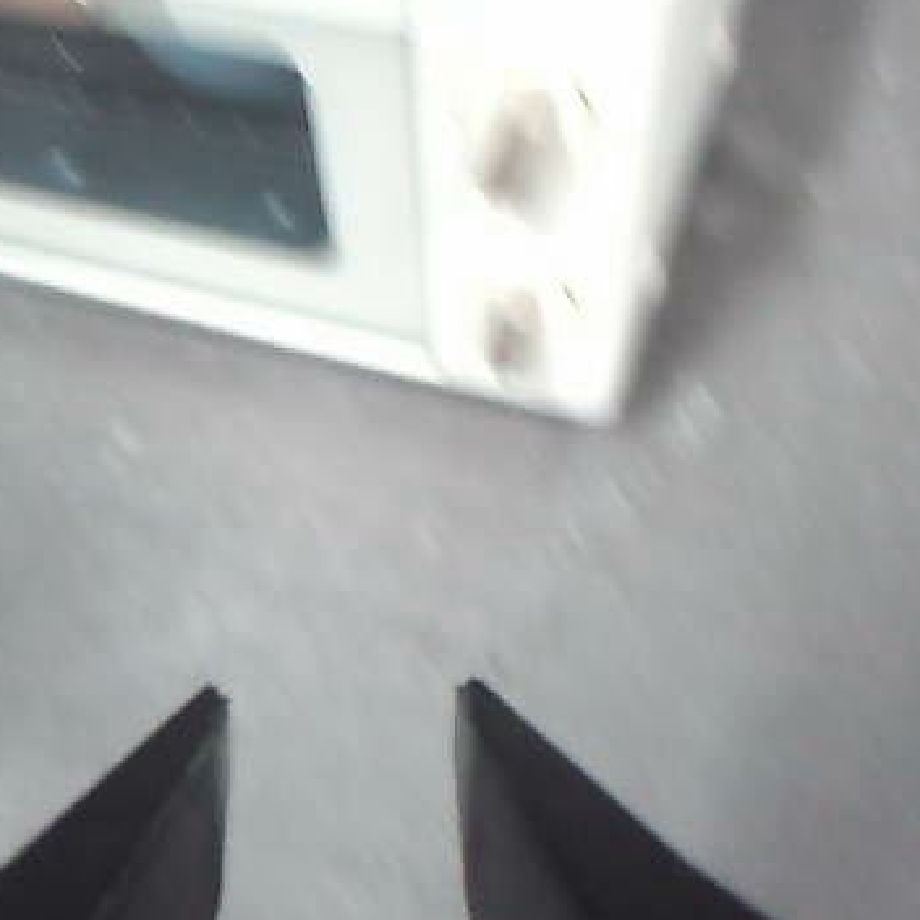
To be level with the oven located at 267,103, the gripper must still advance 26.4 centimeters.
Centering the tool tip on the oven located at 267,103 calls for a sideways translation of 2.1 centimeters left.
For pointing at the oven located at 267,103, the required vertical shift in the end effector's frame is up.
